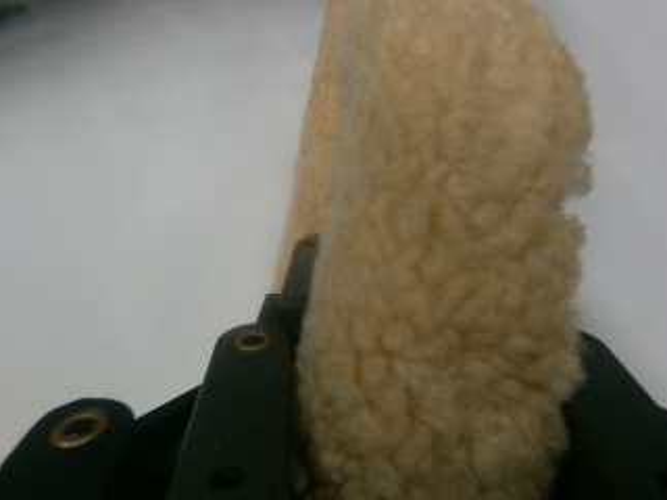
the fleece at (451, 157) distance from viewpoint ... 6.9 centimeters
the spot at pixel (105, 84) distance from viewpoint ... 22.3 centimeters
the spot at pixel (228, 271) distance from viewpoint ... 17.8 centimeters
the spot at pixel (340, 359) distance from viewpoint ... 6.8 centimeters
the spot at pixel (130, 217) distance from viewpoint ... 19.0 centimeters
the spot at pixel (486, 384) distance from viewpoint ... 6.3 centimeters
